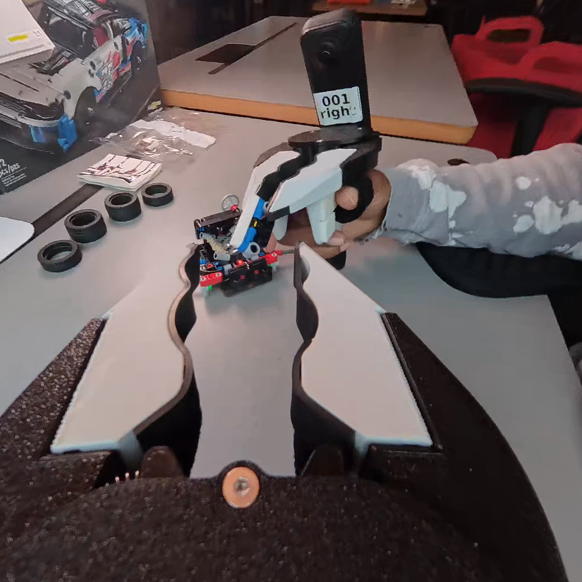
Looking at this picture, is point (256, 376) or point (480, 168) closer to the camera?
point (256, 376)

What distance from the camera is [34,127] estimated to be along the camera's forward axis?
0.426 metres

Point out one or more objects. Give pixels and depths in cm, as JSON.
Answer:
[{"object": "plastic bag", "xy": [163, 139], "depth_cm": 54.2}, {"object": "car kit box", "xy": [60, 65], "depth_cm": 43.0}, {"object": "grey table", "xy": [17, 345], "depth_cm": 26.6}, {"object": "sticker sheet", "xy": [120, 170], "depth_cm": 47.1}]

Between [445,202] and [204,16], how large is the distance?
13.569 ft

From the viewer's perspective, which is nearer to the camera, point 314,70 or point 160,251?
point 314,70

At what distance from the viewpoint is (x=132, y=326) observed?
8.6cm

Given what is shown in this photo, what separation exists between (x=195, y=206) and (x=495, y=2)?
4.575 meters

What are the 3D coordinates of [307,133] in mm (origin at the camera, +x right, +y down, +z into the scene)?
(13, -144, 292)

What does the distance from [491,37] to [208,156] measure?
1133 millimetres

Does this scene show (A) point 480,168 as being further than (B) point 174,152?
No

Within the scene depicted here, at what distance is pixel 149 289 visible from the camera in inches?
3.95

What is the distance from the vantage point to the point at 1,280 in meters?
0.314

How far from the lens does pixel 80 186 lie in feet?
1.474

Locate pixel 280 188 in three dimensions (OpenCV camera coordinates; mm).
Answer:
(-9, -64, 198)

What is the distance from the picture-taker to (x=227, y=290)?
32.2 centimetres

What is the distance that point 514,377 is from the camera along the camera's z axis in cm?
29.9

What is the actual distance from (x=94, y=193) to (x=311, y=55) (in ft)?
1.190

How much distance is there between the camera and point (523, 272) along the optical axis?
1.193 feet
